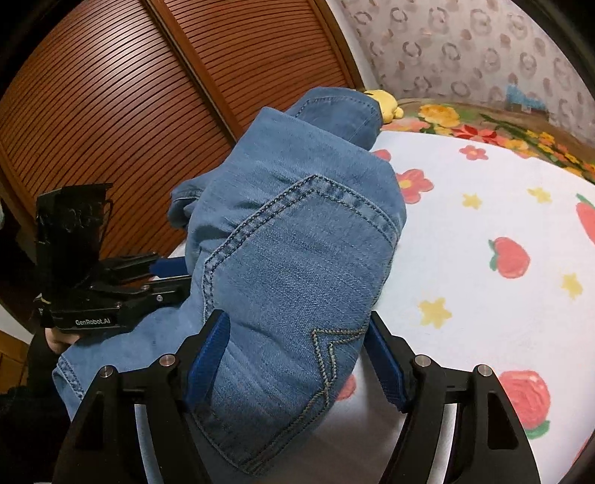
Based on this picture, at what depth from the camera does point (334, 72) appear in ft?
2.65

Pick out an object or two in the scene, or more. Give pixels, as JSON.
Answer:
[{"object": "bed", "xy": [484, 299]}]

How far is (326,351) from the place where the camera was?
100 millimetres

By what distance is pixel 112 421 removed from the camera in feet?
0.14

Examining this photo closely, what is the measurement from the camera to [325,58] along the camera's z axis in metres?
0.76

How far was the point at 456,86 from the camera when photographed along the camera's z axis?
3.846 ft
